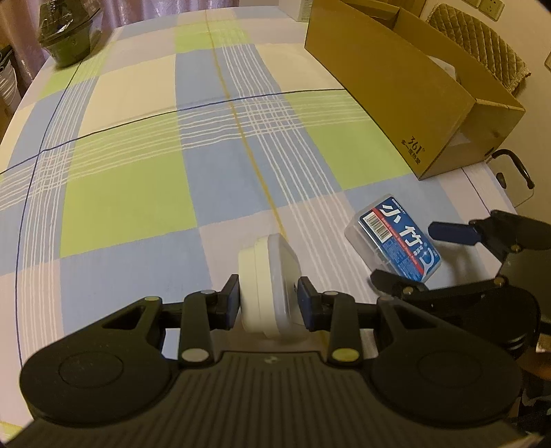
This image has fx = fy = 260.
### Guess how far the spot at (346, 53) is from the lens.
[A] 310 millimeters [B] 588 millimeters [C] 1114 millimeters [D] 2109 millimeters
A

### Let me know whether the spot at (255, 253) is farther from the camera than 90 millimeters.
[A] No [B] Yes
B

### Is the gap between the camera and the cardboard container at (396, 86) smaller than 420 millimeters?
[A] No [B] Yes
B

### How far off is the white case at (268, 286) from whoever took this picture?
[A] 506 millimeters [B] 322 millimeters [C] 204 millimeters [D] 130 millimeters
D

